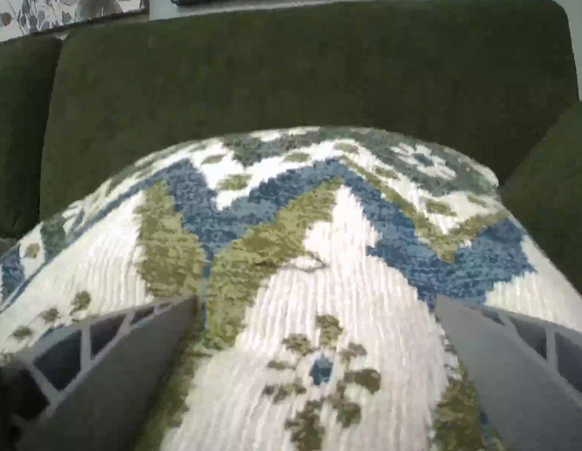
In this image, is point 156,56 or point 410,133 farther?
point 156,56

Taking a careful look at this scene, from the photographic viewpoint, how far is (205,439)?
78 mm

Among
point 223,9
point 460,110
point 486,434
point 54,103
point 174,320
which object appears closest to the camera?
point 486,434

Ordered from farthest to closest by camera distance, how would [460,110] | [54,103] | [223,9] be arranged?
[223,9]
[54,103]
[460,110]

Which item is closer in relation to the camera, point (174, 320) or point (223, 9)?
point (174, 320)

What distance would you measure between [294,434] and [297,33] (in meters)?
0.63

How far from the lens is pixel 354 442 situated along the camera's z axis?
76 millimetres

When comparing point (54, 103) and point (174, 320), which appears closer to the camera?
point (174, 320)

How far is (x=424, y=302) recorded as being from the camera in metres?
0.10

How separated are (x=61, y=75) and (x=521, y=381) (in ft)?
2.97

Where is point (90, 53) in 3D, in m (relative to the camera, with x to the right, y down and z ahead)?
(-0.409, -0.341, 0.687)

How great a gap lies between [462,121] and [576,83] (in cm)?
24.2

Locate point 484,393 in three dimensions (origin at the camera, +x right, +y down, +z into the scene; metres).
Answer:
(0.045, 0.040, 0.079)

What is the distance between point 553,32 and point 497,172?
293 millimetres

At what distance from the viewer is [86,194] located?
659mm

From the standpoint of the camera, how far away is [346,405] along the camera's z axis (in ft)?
0.27

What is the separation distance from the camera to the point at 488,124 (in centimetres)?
48.6

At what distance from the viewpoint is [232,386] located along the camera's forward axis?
8.7 cm

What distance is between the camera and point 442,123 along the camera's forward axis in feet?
1.64

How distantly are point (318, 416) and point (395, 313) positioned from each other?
36 millimetres

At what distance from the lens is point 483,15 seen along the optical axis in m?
0.52

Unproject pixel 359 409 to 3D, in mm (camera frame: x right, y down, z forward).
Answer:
(15, 42, 81)

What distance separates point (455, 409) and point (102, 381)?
0.255ft
